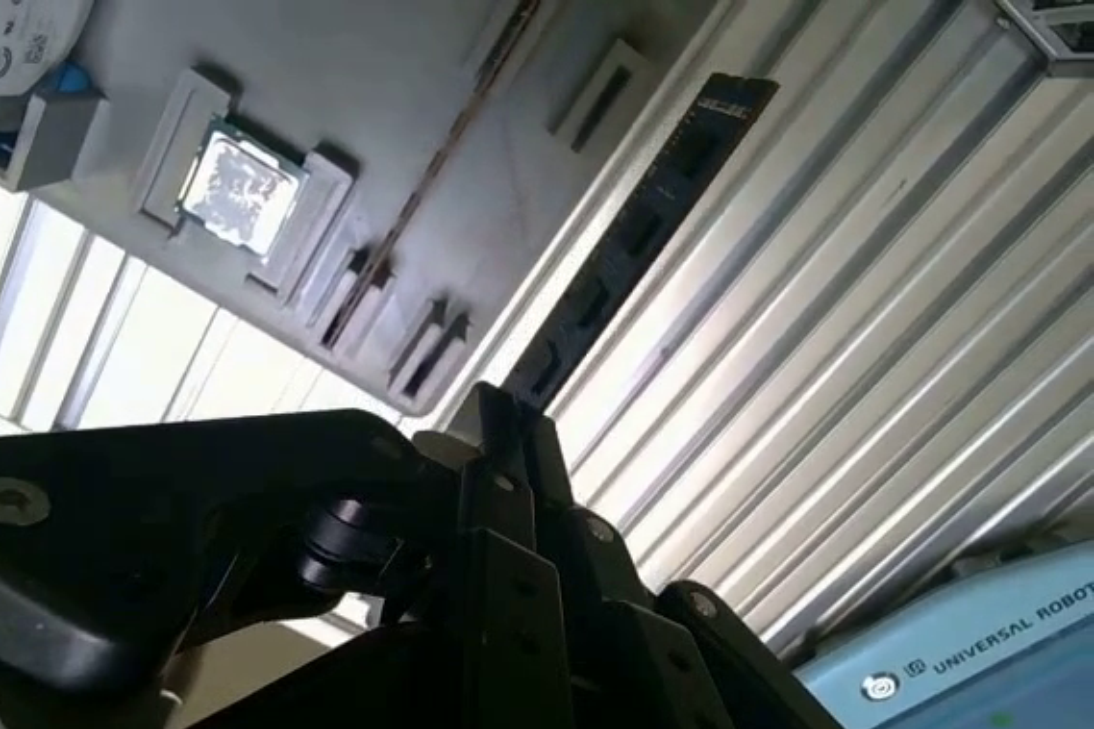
how far away is the ram from the camera in this shot
A: 14.5 cm
B: 23.8 cm
A
How long is the ram please?
A: 10.8 cm
B: 7.1 cm
C: 16.3 cm
D: 4.7 cm
B
Please report the distance between the lens and the square silver CPU chip.
A: 26.5 cm
B: 14.5 cm
A
